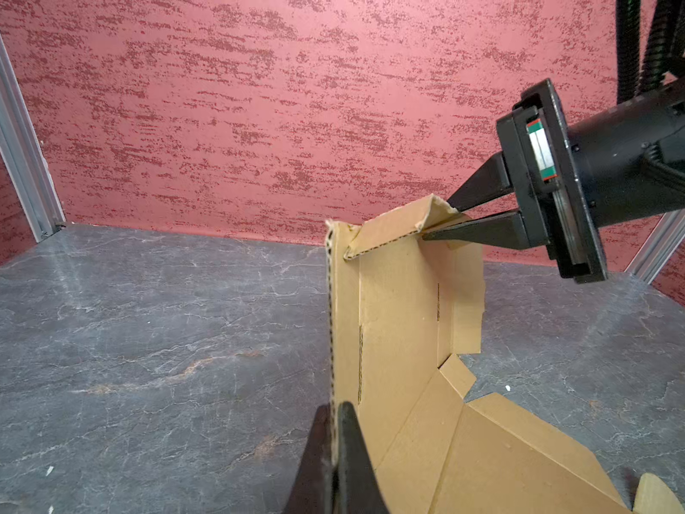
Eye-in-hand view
1. Please report the distance between the lens and the spot at pixel (624, 231).
a) 1122 mm
b) 625 mm
b) 625 mm
2. Please report the distance between the lens and the spot at pixel (677, 422).
a) 232 mm
b) 333 mm
b) 333 mm
3. Please report the distance between the lens and the spot at pixel (20, 338).
a) 151 mm
b) 297 mm
b) 297 mm
4. Please report the distance between the lens and the spot at pixel (389, 36).
a) 911 mm
b) 422 mm
b) 422 mm
5. Please report the distance between the lens and the spot at pixel (217, 414).
a) 264 mm
b) 529 mm
c) 374 mm
d) 186 mm
a) 264 mm
6. Please report the distance between the lens and the spot at pixel (236, 316).
a) 1736 mm
b) 801 mm
c) 369 mm
d) 3762 mm
c) 369 mm
7. Find the distance between the spot at pixel (85, 155) and the camera.
a) 860 mm
b) 475 mm
c) 262 mm
b) 475 mm
